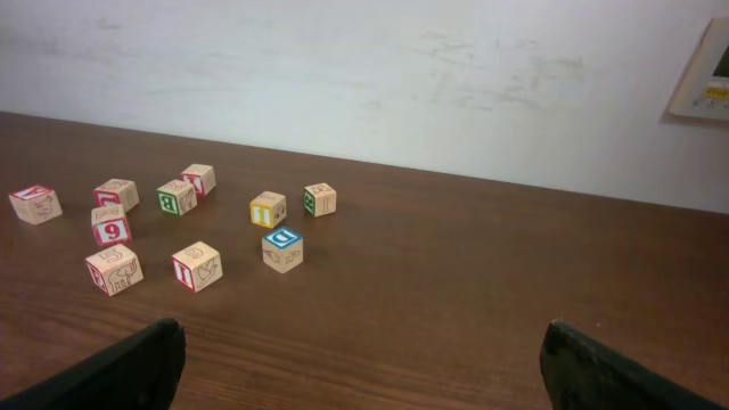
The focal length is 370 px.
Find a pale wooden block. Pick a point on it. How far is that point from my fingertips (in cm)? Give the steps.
Where the fingertips would meet: pixel (360, 339), depth ≈ 9.5 cm
Pale wooden block: pixel (196, 261), depth ≈ 33.3 cm
Ahead = object depth - fingertip depth = 33.3 - 9.5 = 23.8 cm
Right of the fingertips ≈ -14.9 cm
Down from the fingertips ≈ 1.7 cm
Distance = √(ahead² + right² + down²) = √(23.8² + (-14.9)² + 1.7²) = 28.1 cm
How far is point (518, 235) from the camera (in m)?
0.476
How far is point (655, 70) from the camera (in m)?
0.505
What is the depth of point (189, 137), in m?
0.678
